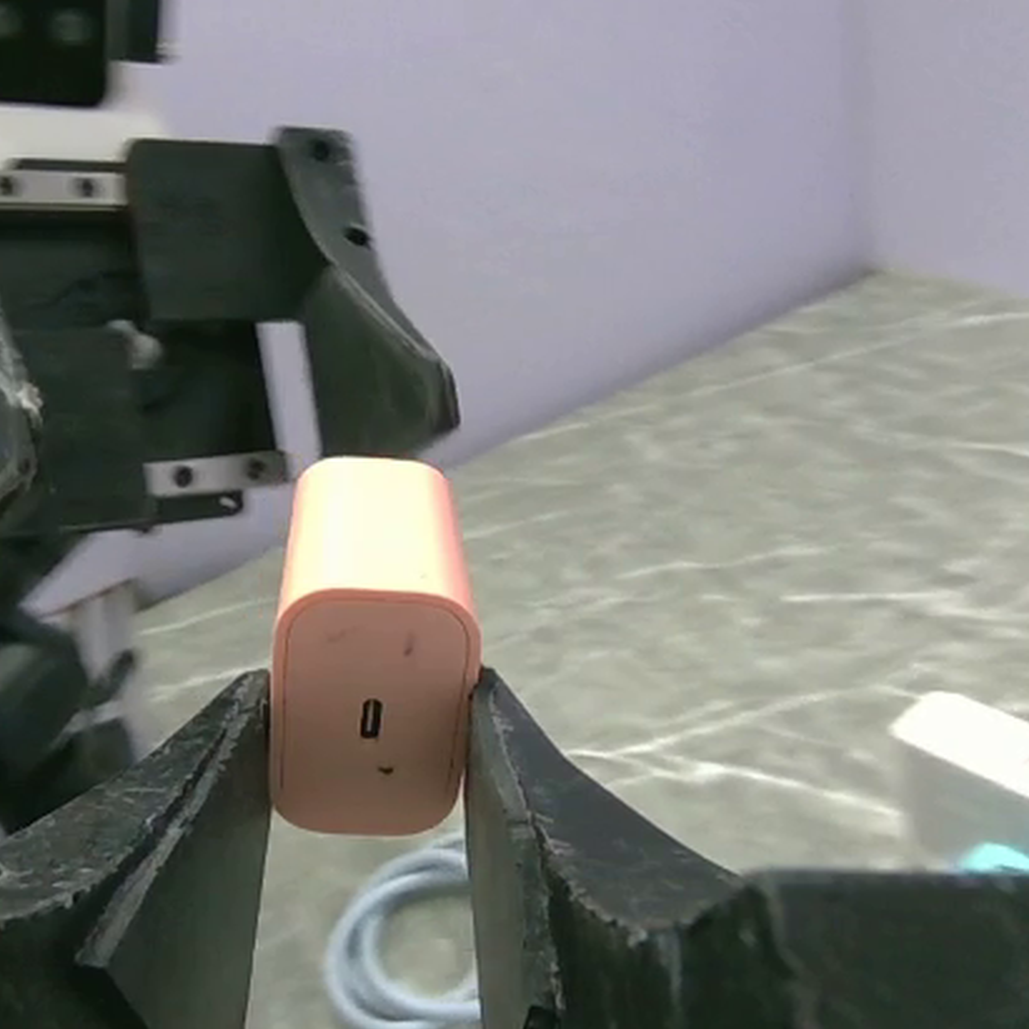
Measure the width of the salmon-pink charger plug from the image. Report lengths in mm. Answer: Roughly 27mm.
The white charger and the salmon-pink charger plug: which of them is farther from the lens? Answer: The white charger.
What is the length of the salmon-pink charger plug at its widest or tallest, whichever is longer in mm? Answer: About 58mm.
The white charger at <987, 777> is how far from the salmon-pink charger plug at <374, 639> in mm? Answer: Close to 273mm.
